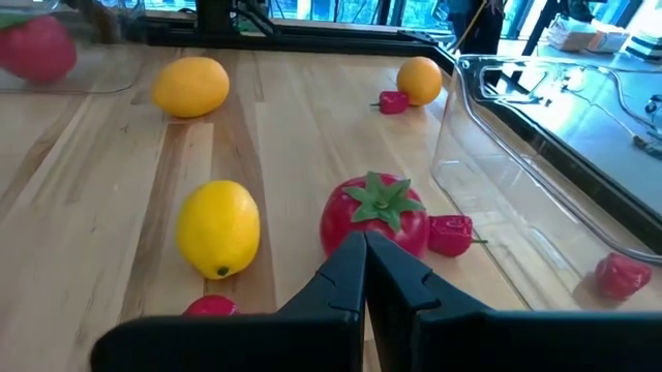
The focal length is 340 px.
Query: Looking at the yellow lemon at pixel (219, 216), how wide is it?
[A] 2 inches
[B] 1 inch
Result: A
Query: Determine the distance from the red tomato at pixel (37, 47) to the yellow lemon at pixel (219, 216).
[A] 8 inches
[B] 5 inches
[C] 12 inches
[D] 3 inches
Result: C
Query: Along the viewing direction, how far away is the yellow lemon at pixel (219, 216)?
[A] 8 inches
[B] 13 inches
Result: A
